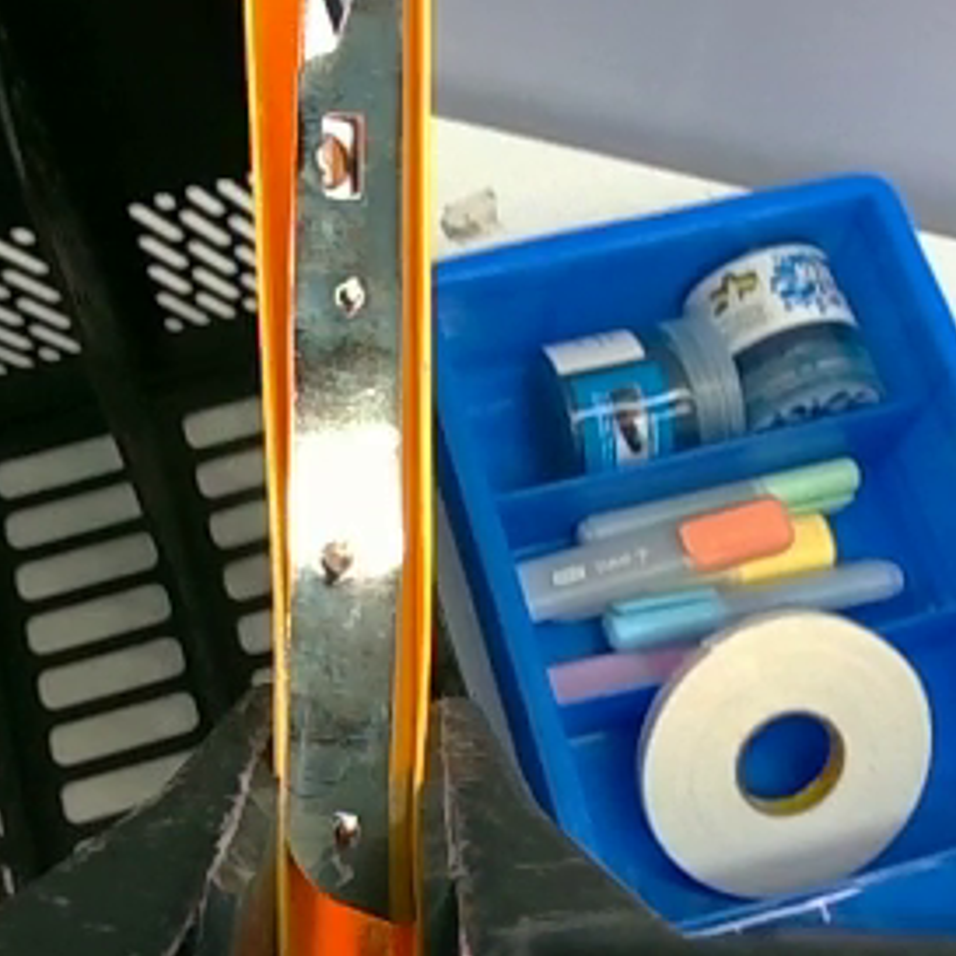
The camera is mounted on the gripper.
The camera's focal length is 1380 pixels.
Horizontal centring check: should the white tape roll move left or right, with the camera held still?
left

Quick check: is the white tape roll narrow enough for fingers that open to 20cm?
yes

